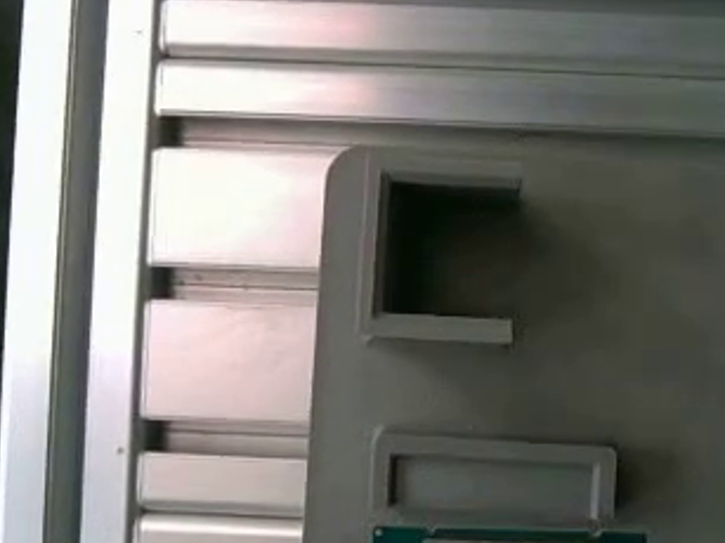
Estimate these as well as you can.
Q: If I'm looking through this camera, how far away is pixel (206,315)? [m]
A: 0.249
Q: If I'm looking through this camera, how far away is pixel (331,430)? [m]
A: 0.236
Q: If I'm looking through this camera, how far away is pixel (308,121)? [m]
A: 0.250
